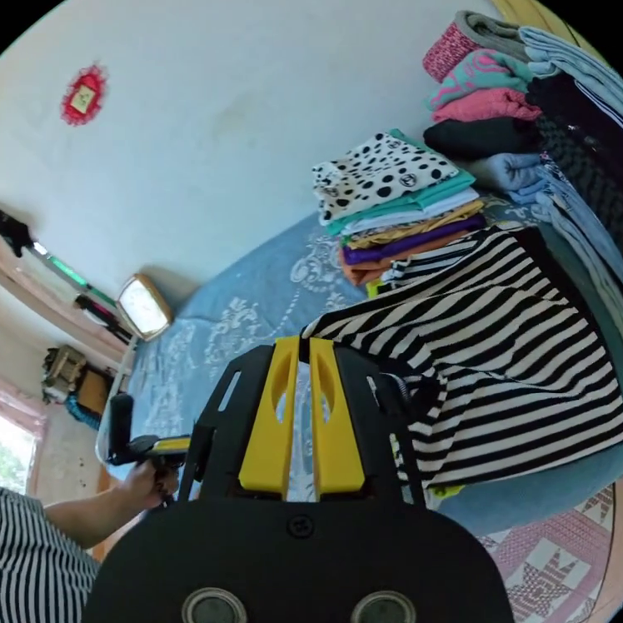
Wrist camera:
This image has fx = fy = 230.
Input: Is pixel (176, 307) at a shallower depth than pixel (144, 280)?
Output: No.
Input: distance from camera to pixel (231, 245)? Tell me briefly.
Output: Roughly 1.30 m from the viewpoint.
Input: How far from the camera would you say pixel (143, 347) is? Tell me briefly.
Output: The camera is 1.62 m from pixel (143, 347).
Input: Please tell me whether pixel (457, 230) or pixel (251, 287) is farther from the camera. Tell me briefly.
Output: Looks like pixel (251, 287).
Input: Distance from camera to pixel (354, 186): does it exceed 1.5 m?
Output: No.
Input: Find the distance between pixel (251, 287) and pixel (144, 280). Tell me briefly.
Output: Around 0.92 m, point to point.
